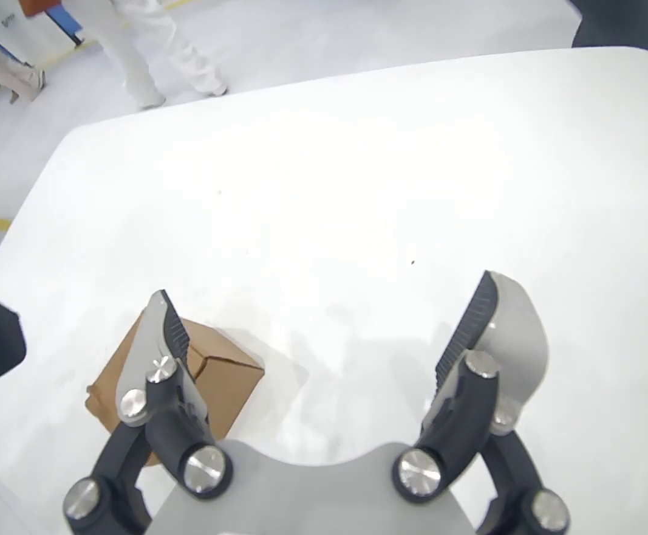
How far into the scene is point (447,389), counting from the camera? Report lengths in mm. Reply in plain English. Along the camera's viewing axis, point (447,389) is 79 mm out.
From the camera, how far is point (610,261)? Report lengths in mm. Reply in plain English. Point (610,261) is at a depth of 215 mm.
Tell me the distance from the viewpoint to point (73,213). Report lengths in mm. Reply in plain English. The depth of point (73,213) is 463 mm.
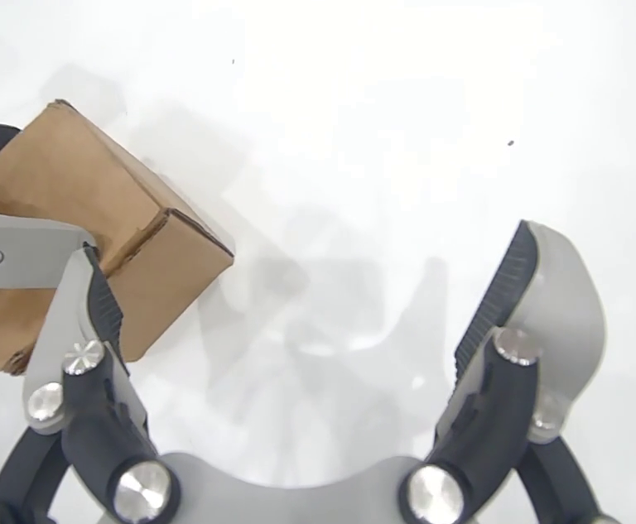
How far into the scene is point (541,454), counting from the camera? Report lengths in mm. Reply in plain English. Along the camera's viewing axis, point (541,454) is 83 mm out.
From the camera, how far is point (31,42)? Report lengths in mm. Reply in plain English. Point (31,42) is at a depth of 259 mm.
Tell me the distance from the viewpoint to point (450,231). Report lengths in mm. Reply in plain English. The depth of point (450,231) is 211 mm.
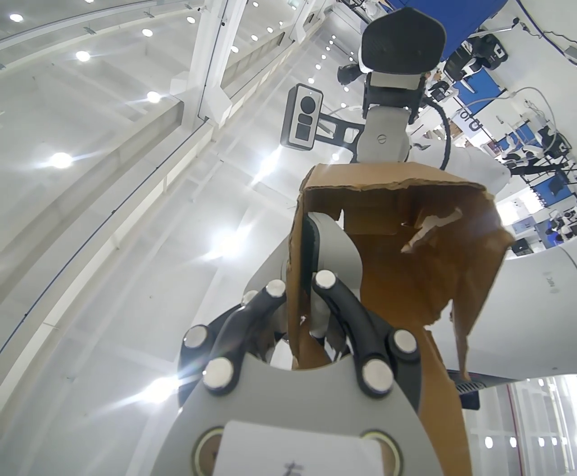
How far into the scene is point (113,329), counting from the camera? Report lengths in mm. Reply in plain English. Along the camera's viewing axis, point (113,329) is 2717 mm out.
From the camera, how far is point (81,233)? Report lengths in mm. Reply in plain English. Point (81,233) is at a depth of 2699 mm.
Tell me the distance from the viewpoint to point (474,281). Report lengths in mm. Reply in plain English. The depth of point (474,281) is 119 mm.
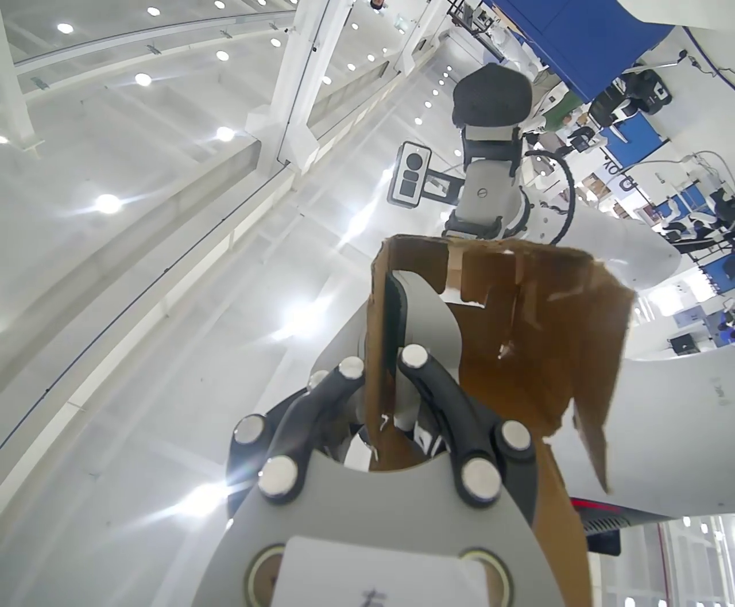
How far into the scene is point (293,327), counting from the camera? Report lengths in mm. Reply in plain English. Along the camera's viewing axis, point (293,327) is 3694 mm out.
From the camera, how far is point (201,75)? Report lengths in mm. Reply in plain English. Point (201,75) is at a depth of 3774 mm.
Tell me the distance from the viewpoint to point (213,85). Report lengths in mm. Reply in plain English. The depth of point (213,85) is 3833 mm.
